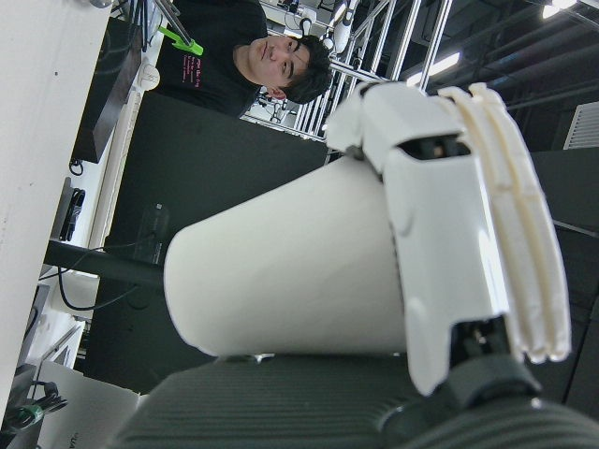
Do you have the cup in sight?
yes
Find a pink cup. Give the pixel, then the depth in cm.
not found
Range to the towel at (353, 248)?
towel not found
